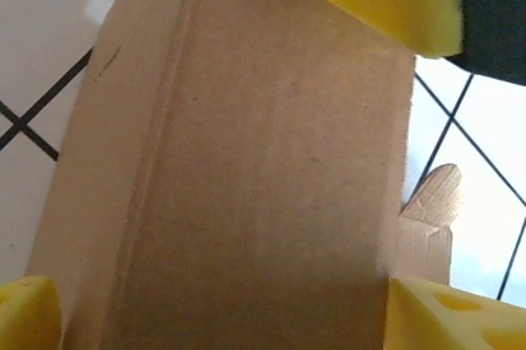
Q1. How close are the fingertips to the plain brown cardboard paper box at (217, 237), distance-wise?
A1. Roughly 2.1 centimetres

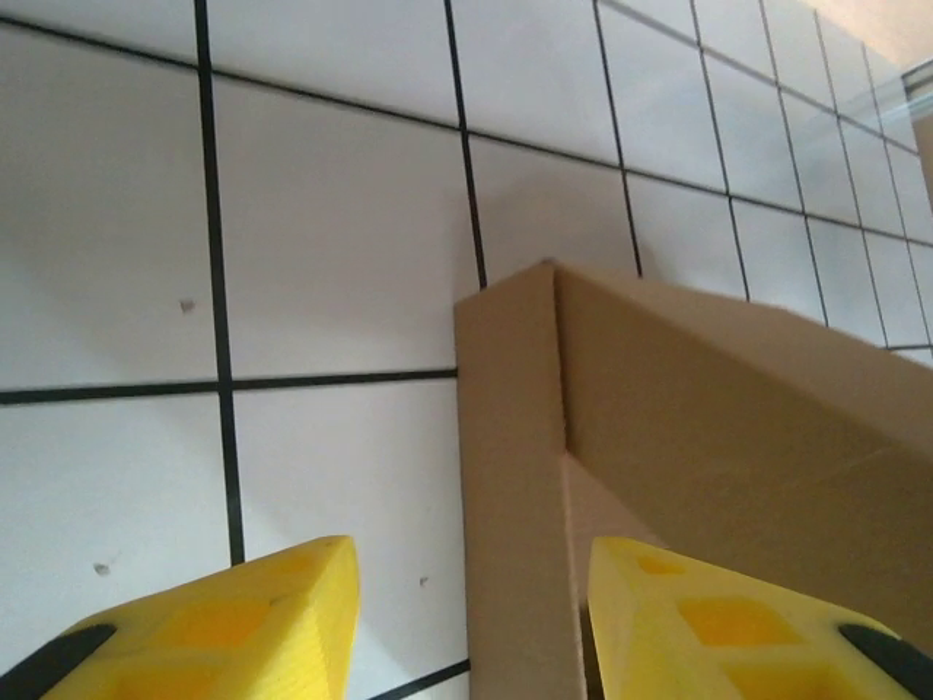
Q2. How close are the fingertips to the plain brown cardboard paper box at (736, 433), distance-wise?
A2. Roughly 7.1 centimetres

